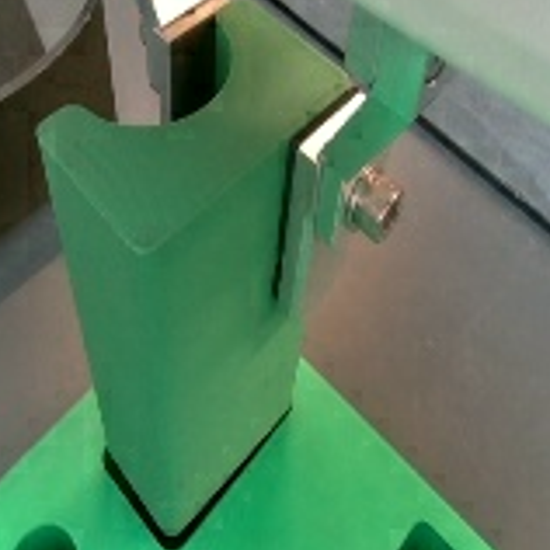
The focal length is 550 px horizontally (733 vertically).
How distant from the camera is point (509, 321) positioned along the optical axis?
0.292 metres

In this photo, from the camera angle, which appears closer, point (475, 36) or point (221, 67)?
point (475, 36)

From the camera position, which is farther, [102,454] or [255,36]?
[102,454]

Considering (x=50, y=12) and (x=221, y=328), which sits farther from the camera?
(x=50, y=12)

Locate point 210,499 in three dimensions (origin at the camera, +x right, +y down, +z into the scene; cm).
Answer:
(-2.2, 5.6, 17.7)

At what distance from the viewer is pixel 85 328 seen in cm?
13.6

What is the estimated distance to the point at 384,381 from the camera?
266 mm

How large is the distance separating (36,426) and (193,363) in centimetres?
14.6

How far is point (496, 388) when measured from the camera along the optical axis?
0.270 meters

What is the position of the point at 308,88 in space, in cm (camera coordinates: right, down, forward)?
(0.7, -3.0, 12.4)

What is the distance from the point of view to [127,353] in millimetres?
120

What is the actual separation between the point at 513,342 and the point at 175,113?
21.3cm

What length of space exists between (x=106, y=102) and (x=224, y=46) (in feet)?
0.649

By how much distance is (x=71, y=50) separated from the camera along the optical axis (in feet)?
0.907

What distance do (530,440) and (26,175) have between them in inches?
10.70

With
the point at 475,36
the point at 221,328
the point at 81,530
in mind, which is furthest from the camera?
the point at 81,530

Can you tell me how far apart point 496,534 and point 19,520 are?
0.622ft

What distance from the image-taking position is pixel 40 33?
38.5 cm

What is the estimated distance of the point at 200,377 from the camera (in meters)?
0.130

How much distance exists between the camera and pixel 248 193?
113 mm

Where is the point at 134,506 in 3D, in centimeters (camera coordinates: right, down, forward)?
(-4.7, 5.8, 17.4)

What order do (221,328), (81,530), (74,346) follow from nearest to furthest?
(221,328) → (81,530) → (74,346)
